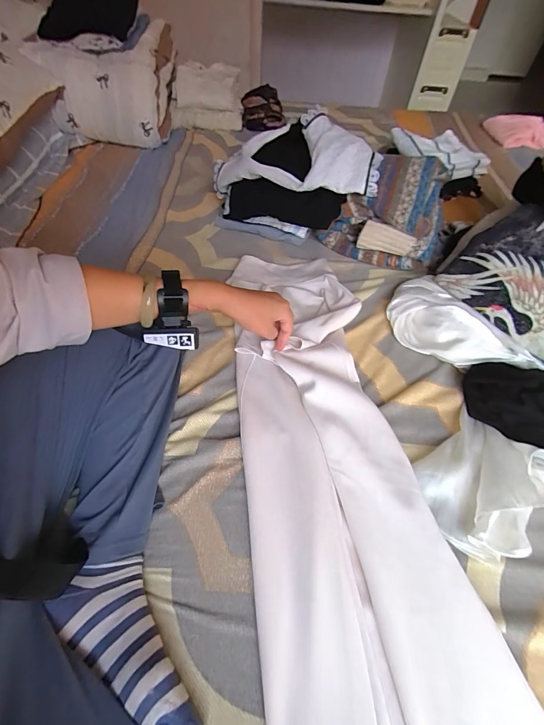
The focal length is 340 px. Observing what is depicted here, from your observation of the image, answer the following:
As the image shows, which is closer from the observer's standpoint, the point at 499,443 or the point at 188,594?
the point at 188,594

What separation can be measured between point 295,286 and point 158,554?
0.509m

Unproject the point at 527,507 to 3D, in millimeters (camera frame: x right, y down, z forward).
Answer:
(313, 177, 414)

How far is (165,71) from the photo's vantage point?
3.684 ft

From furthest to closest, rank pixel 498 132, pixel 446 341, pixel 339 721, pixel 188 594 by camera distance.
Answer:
pixel 498 132 > pixel 446 341 > pixel 188 594 > pixel 339 721

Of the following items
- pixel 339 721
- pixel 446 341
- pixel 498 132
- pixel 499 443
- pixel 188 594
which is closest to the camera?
pixel 339 721

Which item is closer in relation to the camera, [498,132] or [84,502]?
[84,502]

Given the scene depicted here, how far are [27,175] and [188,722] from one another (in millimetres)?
1138

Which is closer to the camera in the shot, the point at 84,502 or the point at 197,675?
the point at 197,675

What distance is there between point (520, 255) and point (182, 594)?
27.58 inches

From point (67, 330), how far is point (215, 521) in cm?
28.7

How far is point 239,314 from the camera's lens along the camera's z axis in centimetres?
44.4

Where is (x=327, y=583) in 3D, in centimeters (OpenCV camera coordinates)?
(6.2, 24.7, 37.9)

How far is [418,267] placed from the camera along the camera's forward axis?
0.737 metres

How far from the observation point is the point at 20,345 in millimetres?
360

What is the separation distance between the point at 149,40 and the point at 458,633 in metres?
1.530

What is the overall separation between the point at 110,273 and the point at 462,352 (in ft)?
1.758

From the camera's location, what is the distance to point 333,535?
40.5 centimetres

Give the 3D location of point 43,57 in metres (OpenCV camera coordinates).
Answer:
(-0.638, -0.850, 0.944)

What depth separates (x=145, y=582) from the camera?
40.2 cm

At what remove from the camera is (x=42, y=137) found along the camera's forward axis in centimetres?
93.3

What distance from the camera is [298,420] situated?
493mm

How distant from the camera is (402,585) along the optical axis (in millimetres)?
376
